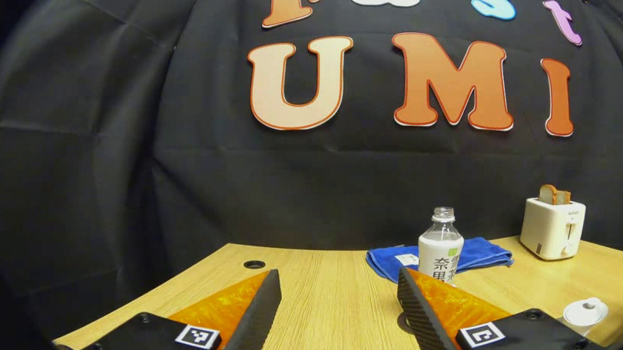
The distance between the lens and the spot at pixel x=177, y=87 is 68.2 centimeters.
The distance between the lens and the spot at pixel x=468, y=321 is 6.6 centimeters.
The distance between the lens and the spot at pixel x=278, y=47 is 62.4 centimeters.
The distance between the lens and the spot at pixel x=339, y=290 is 44.6 centimeters.
